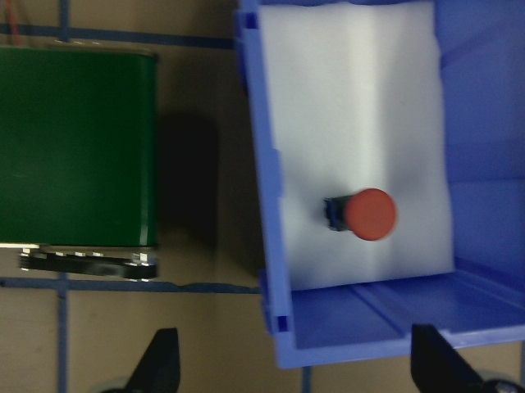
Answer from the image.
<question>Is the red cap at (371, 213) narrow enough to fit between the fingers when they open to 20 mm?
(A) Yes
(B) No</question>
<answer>(B)</answer>
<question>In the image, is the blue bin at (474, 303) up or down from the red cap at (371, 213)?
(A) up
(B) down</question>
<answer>(B)</answer>
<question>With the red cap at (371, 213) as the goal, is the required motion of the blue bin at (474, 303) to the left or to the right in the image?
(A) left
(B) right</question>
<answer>(A)</answer>
